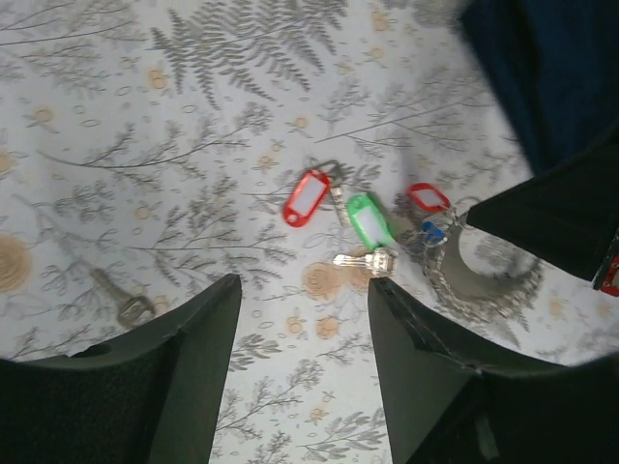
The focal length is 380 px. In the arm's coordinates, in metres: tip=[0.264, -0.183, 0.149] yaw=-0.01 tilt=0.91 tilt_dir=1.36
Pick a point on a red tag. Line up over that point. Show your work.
Red tag: pixel (304, 202)
Going straight down, the gripper lands at: (259, 262)
Offset right in the image ≈ 0.034 m
Offset up in the image ≈ 0.045 m
Image right, in the arm's axes = (cos(yaw), sin(yaw)) = (cos(-0.01), sin(-0.01)) = (1.000, -0.010)
Image up, in the arm's axes = (-sin(yaw), cos(yaw)) = (0.010, 1.000)
Move = offset right × image right + offset up × image up = 0.034 × (1.000, -0.010) + 0.045 × (0.010, 1.000) = (0.034, 0.045) m
New position = tip + move = (0.264, -0.183) + (0.034, 0.045) = (0.298, -0.138) m
Distance to move = √(0.034² + 0.045²) = 0.056 m
Lined up before moving (within 0.02 m)? 0.056 ≥ 0.02, so no
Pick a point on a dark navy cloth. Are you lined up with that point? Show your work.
Dark navy cloth: pixel (546, 52)
Going straight down, the gripper lands at: (259, 262)
Offset right in the image ≈ 0.224 m
Offset up in the image ≈ 0.169 m
Image right, in the arm's axes = (cos(yaw), sin(yaw)) = (cos(-0.01), sin(-0.01)) = (1.000, -0.010)
Image up, in the arm's axes = (-sin(yaw), cos(yaw)) = (0.010, 1.000)
Move = offset right × image right + offset up × image up = 0.224 × (1.000, -0.010) + 0.169 × (0.010, 1.000) = (0.226, 0.167) m
New position = tip + move = (0.264, -0.183) + (0.226, 0.167) = (0.490, -0.016) m
Distance to move = √(0.226² + 0.167²) = 0.281 m
Lined up (within 0.02 m)? 0.281 ≥ 0.02, so no
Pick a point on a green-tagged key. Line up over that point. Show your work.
Green-tagged key: pixel (368, 221)
Going straight down, the gripper lands at: (259, 262)
Offset right in the image ≈ 0.088 m
Offset up in the image ≈ 0.032 m
Image right, in the arm's axes = (cos(yaw), sin(yaw)) = (cos(-0.01), sin(-0.01)) = (1.000, -0.010)
Image up, in the arm's axes = (-sin(yaw), cos(yaw)) = (0.010, 1.000)
Move = offset right × image right + offset up × image up = 0.088 × (1.000, -0.010) + 0.032 × (0.010, 1.000) = (0.088, 0.031) m
New position = tip + move = (0.264, -0.183) + (0.088, 0.031) = (0.352, -0.152) m
Distance to move = √(0.088² + 0.031²) = 0.093 m
Lined up before moving (within 0.02 m)? 0.093 ≥ 0.02, so no
